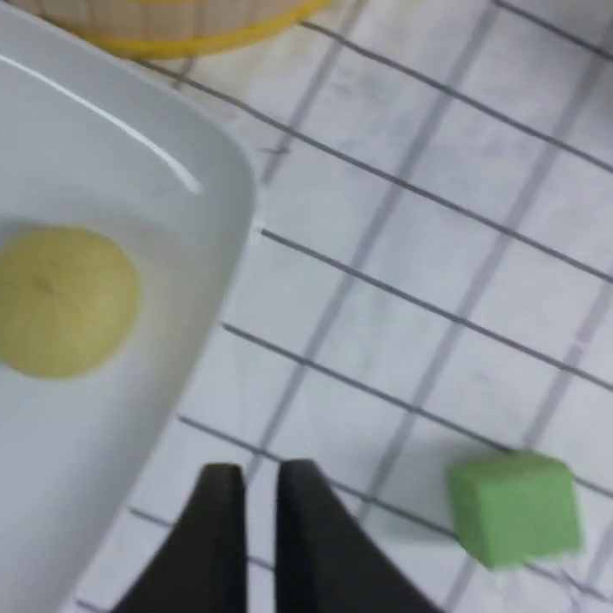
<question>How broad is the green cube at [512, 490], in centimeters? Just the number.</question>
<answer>4.6</answer>
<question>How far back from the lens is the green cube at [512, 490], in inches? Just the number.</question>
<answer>10.6</answer>
